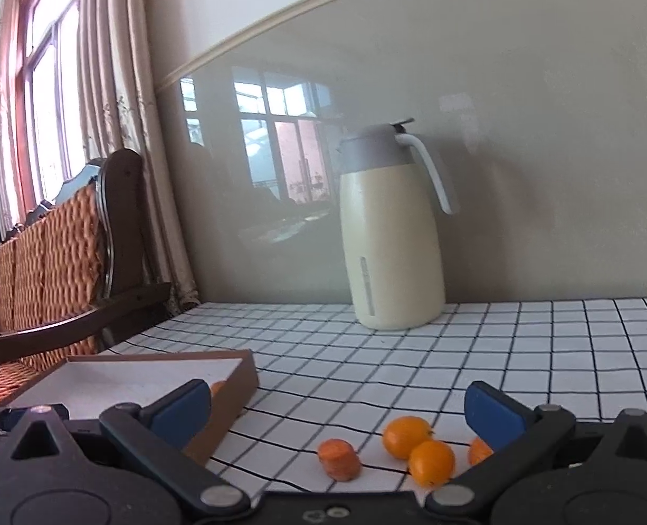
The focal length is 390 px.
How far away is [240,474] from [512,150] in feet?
1.714

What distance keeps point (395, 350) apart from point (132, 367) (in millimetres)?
342

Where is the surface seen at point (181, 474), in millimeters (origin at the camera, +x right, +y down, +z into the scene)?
(-26, 37, 59)

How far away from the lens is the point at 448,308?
21.73 inches

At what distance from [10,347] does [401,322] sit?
0.664 m

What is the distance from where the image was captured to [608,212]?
442 millimetres

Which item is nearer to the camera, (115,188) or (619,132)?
(619,132)

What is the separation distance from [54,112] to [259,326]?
161.5 cm

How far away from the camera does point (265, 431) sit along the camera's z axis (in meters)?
0.336

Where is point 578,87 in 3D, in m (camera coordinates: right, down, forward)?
(0.348, -0.253, 0.426)

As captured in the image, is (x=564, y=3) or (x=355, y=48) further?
(x=355, y=48)

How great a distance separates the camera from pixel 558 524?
4.1 cm

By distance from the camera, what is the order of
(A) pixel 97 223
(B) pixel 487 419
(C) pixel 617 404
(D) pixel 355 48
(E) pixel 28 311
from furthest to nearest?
(E) pixel 28 311 > (A) pixel 97 223 > (D) pixel 355 48 > (C) pixel 617 404 > (B) pixel 487 419

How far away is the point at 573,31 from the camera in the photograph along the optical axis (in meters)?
0.404

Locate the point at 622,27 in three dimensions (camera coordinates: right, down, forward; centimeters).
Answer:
(41.2, -34.6, 35.8)

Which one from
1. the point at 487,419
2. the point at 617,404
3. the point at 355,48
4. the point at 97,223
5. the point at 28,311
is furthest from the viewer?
the point at 28,311

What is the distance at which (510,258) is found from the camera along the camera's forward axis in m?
0.537

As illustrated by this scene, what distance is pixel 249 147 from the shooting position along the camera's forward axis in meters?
0.752

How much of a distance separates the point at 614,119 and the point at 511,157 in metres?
0.170

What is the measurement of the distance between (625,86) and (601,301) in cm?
30.9

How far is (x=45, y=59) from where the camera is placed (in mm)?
1493

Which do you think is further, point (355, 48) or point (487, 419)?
point (355, 48)

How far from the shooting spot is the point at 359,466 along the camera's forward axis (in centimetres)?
25.5
